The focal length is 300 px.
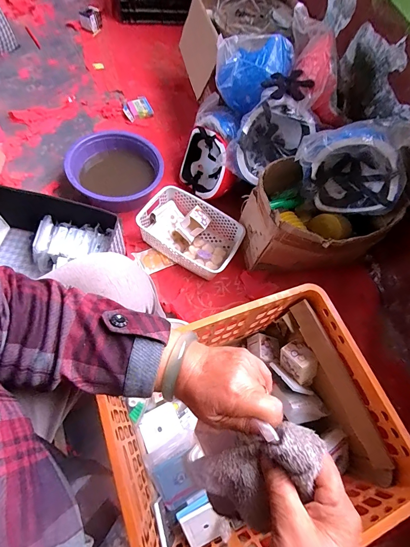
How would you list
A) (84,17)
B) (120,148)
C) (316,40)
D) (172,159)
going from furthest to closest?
(84,17), (172,159), (120,148), (316,40)

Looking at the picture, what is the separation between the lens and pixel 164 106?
1.29 metres

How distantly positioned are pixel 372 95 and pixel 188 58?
0.68 meters

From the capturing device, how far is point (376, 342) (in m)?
0.90

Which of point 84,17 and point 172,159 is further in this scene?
point 84,17

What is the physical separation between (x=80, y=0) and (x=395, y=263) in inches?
75.69

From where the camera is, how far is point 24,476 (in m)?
0.23

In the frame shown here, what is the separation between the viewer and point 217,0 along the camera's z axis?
1015mm

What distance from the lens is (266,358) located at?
72.8 cm

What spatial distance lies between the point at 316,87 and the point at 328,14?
0.43 metres

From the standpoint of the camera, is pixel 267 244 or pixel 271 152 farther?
pixel 271 152

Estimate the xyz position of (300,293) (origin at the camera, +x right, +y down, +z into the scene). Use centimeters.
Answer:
(19.6, 4.1, 61.7)

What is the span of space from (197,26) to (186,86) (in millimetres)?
223

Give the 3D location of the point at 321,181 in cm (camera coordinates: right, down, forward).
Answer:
(30.7, -24.4, 79.4)

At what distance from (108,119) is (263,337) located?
3.413ft

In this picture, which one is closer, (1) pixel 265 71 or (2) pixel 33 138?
(1) pixel 265 71

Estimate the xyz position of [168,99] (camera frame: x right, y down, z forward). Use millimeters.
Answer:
(-158, -750, 1296)

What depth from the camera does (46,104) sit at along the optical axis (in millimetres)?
1209

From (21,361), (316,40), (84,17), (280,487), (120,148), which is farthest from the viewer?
(84,17)

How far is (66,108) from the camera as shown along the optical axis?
1200 mm

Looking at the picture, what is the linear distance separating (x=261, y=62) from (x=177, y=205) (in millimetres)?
458

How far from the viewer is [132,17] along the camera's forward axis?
56.70 inches

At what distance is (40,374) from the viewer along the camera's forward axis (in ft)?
0.96
